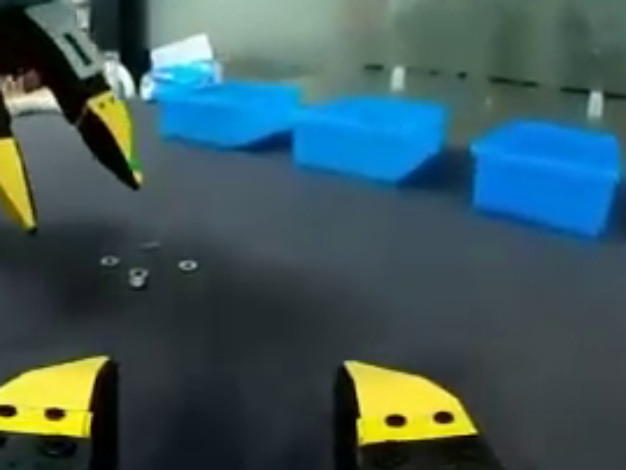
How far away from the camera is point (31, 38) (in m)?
0.235

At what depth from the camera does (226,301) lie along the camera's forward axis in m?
0.244

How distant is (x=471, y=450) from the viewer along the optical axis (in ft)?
0.258

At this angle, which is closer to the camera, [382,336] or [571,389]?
[571,389]

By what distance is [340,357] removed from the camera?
20.8 cm

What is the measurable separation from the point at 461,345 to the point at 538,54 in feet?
1.655

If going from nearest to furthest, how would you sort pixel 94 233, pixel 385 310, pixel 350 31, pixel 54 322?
1. pixel 54 322
2. pixel 385 310
3. pixel 94 233
4. pixel 350 31

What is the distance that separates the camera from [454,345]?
0.216 metres

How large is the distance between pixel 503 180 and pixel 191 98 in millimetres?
340

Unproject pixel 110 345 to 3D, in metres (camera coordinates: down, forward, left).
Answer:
(0.051, 0.197, 0.084)

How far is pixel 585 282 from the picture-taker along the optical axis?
26.7 cm

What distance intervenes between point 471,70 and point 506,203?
0.339 metres

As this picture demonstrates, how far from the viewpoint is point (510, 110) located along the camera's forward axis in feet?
2.033

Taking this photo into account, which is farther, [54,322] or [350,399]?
[54,322]

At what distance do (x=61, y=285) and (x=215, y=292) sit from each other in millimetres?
82

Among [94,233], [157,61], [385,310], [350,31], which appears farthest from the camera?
[157,61]

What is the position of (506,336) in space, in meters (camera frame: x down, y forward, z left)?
(0.051, 0.222, -0.093)

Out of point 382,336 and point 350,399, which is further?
point 382,336

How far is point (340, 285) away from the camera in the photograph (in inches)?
10.51

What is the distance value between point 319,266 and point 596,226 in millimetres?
213

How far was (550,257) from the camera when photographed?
0.986 feet

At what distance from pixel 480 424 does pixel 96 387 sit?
0.138 meters

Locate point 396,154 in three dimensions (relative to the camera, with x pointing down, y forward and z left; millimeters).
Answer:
(-67, 420, -73)
